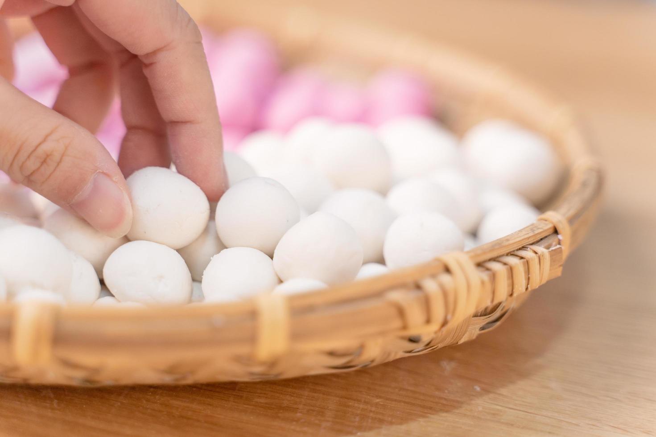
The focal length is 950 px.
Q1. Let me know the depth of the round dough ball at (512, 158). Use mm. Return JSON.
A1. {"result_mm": 200}

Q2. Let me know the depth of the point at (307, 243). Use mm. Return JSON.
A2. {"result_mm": 147}

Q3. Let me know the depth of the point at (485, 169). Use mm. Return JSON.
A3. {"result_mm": 205}

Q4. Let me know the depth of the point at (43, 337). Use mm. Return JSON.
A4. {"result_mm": 122}

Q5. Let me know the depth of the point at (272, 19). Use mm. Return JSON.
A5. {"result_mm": 254}

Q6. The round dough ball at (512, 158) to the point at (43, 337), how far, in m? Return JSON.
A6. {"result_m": 0.112}

